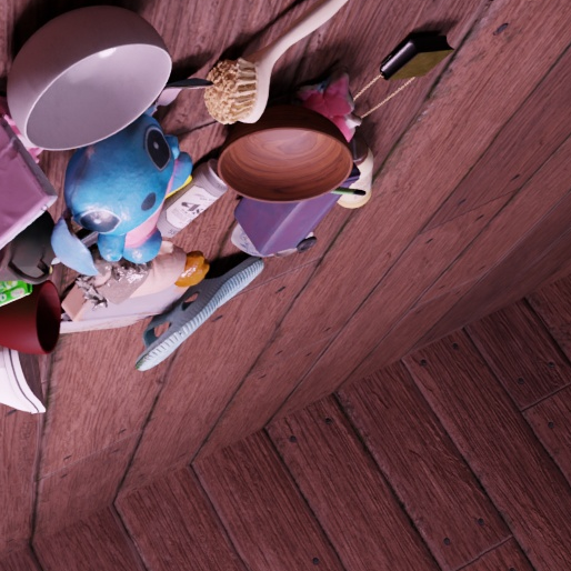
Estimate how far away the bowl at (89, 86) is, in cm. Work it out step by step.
Edges: (7, 75), (170, 75)
True size ≈ 13.1 cm
Size in pixels = 170 − 7 = 163 px
Focal length ≈ 1020 px
Distance from the camera = focal length × true size / size in pixels = 1020 × 13.1 / 163 = 82.0 cm
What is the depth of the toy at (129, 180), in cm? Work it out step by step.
Edges: (153, 104), (87, 276)
True size ≈ 18.4 cm
Size in pixels = √((153 − 87)² + (276 − 104)²) = 184 px
Distance from the camera = focal length × true size / size in pixels = 1020 × 18.4 / 184 = 102.0 cm
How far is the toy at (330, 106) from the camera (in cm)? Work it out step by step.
Edges: (327, 80), (348, 141)
True size ≈ 7.4 cm
Size in pixels = √((348 − 327)² + (141 − 80)²) = 65 px
Distance from the camera = focal length × true size / size in pixels = 1020 × 7.4 / 65 = 116.1 cm
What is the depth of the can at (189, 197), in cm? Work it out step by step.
Edges: (157, 228), (217, 174)
True size ≈ 9.4 cm
Size in pixels = √((217 − 157)² + (228 − 174)²) = 81 px
Distance from the camera = focal length × true size / size in pixels = 1020 × 9.4 / 81 = 118.4 cm
